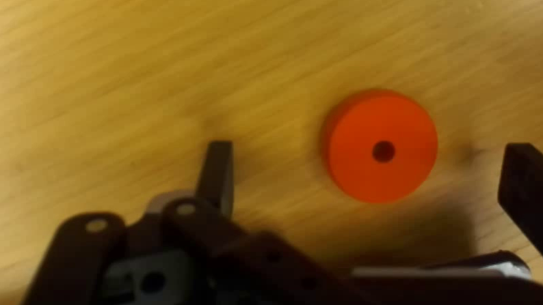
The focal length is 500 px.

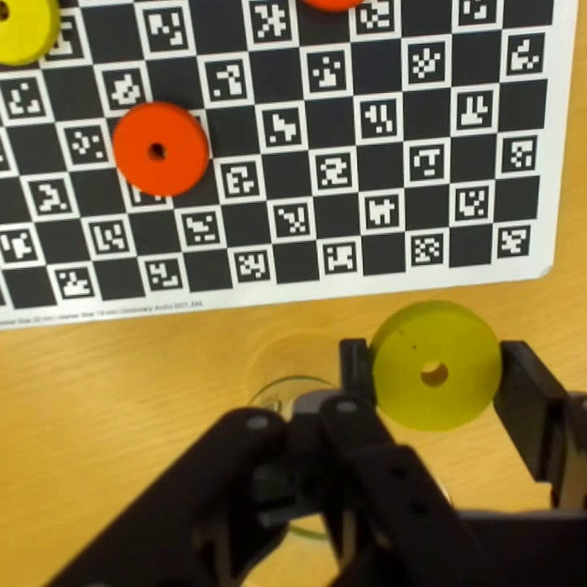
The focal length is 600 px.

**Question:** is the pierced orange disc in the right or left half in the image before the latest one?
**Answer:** right

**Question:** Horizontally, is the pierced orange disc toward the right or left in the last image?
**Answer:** left

